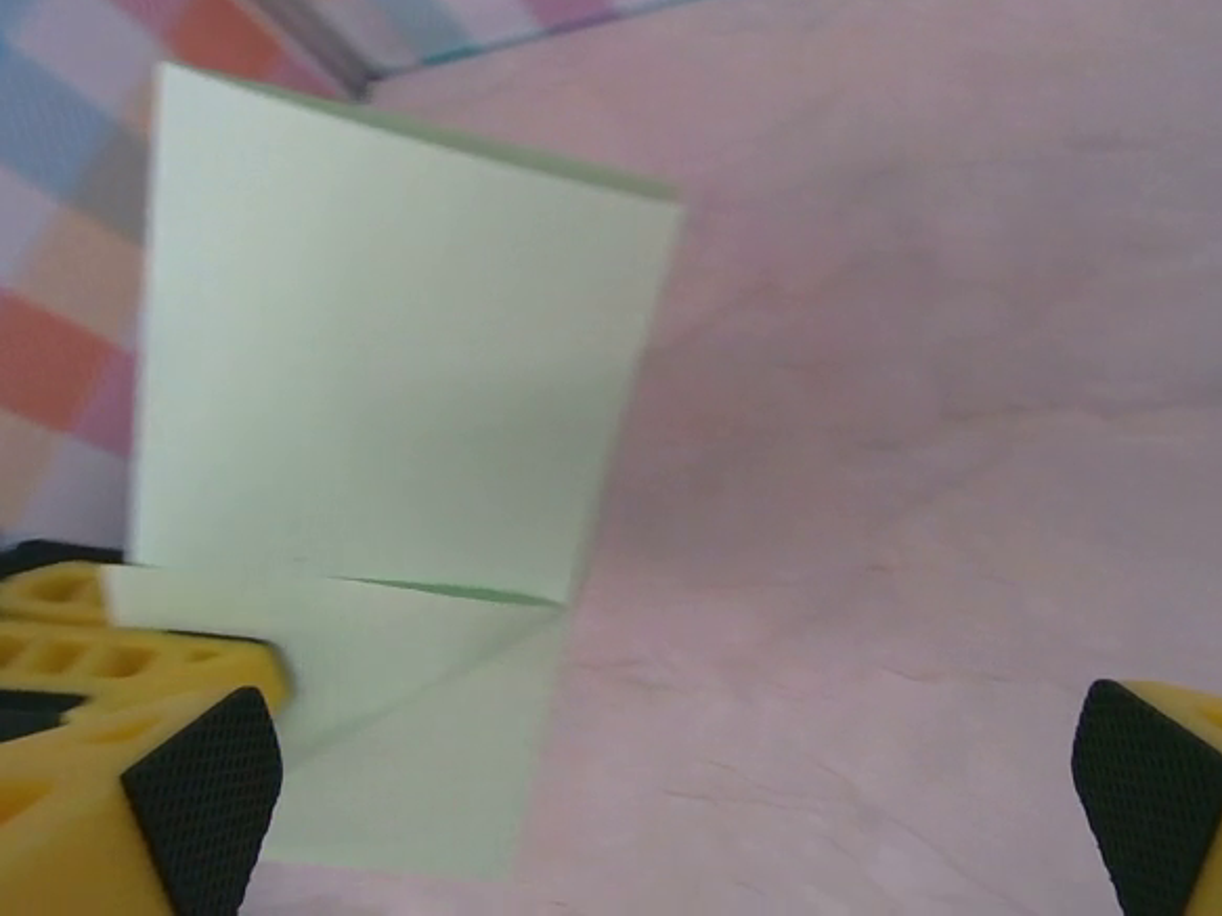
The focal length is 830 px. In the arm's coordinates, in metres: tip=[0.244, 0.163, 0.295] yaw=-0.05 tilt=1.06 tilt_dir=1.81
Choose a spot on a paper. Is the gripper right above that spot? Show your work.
Paper: pixel (399, 313)
Spot straight below the gripper: (1017, 841)
Gap right in the picture ≈ -0.059 m
Gap up in the picture ≈ 0.081 m
Picture right, in the arm's axes = (cos(yaw), sin(yaw)) = (cos(-0.05), sin(-0.05)) = (0.999, -0.050)
Picture up, in the arm's axes = (-sin(yaw), cos(yaw)) = (0.050, 0.999)
Move = gap right * picture right + gap up * picture up = -0.059 * (0.999, -0.050) + 0.081 * (0.050, 0.999) = (-0.055, 0.084) m
Goal = tip + move = (0.244, 0.163) + (-0.055, 0.084) = (0.189, 0.247) m
Length of the move = sqrt((-0.055)^2 + 0.084^2) = 0.100 m
Lined up (within 0.02 m)? 0.100 >= 0.02, so no
